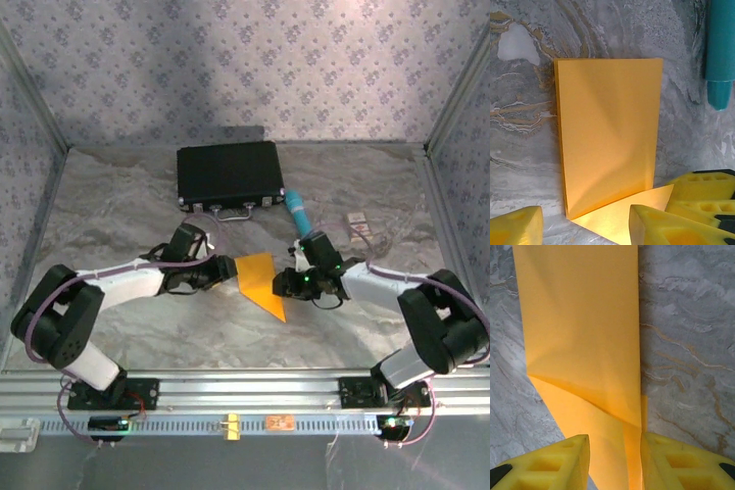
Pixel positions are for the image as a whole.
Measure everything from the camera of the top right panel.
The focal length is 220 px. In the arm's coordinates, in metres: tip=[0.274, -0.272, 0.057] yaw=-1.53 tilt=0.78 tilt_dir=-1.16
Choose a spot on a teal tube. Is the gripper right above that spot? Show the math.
Teal tube: pixel (727, 45)
Going straight down, the gripper lands at: (533, 186)
Error right in the image ~ 0.208 m
Error up in the image ~ 0.098 m
Image right, in the arm's axes = (cos(yaw), sin(yaw)) = (cos(-1.53), sin(-1.53)) = (0.041, -0.999)
Image up, in the arm's axes = (-sin(yaw), cos(yaw)) = (0.999, 0.041)
Move = error right * image right + error up * image up = 0.208 * (0.041, -0.999) + 0.098 * (0.999, 0.041) = (0.106, -0.204) m
Goal = tip + move = (0.274, -0.272) + (0.106, -0.204) = (0.380, -0.476) m
Length of the move = sqrt(0.106**2 + (-0.204)**2) = 0.230 m
Lined up (within 0.02 m)? 0.230 >= 0.02, so no
